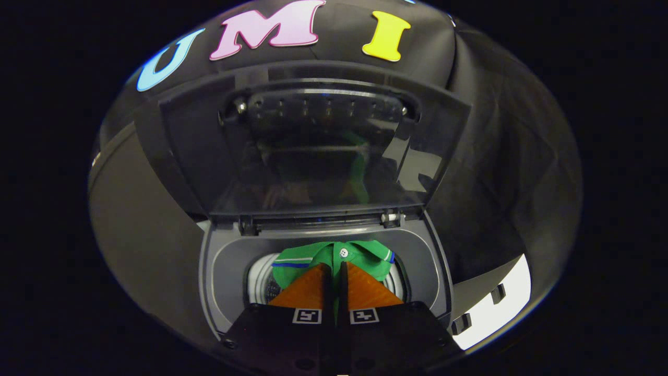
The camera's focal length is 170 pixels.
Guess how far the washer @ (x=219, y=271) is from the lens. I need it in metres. Around 0.182 metres
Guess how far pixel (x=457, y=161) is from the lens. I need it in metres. Around 0.579 metres
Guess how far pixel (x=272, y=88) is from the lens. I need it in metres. Around 0.120 metres
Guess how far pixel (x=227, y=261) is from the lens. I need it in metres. Around 0.205 metres
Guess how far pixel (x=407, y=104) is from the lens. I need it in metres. Around 0.145 metres
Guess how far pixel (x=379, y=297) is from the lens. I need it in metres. Around 0.081 metres
